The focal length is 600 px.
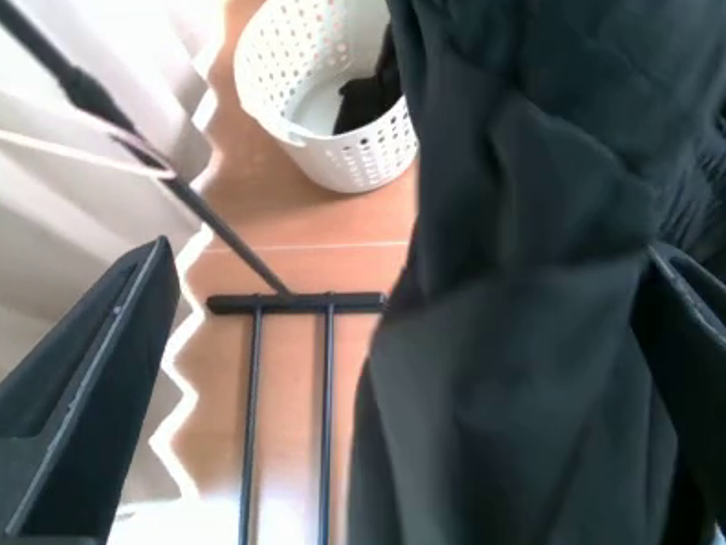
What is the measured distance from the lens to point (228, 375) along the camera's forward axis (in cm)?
132.4

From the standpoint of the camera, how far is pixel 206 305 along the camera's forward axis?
1.37 m

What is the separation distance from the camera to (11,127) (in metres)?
0.74

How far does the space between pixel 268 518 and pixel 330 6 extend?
1.08 meters

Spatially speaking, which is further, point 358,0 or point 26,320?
point 358,0

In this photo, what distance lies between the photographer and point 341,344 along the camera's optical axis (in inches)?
50.72

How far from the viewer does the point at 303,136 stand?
3.690 ft

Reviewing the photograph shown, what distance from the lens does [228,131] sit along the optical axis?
1390mm

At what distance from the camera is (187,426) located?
129.9cm

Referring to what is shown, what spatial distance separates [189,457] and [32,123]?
788mm

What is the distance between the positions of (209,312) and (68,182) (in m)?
0.57

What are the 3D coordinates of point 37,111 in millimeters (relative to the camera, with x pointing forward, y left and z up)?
(778, 430, 213)

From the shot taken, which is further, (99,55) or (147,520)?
(147,520)

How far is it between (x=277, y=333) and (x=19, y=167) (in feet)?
2.23

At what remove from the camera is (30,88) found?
761mm

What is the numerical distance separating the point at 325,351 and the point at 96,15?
760mm

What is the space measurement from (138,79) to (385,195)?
596 mm

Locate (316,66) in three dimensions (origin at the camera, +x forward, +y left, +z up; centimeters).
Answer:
(133.6, 10.6, 46.0)

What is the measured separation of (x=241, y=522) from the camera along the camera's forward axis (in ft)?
3.96

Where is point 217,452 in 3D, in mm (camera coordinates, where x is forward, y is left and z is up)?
(1270, 315, -389)
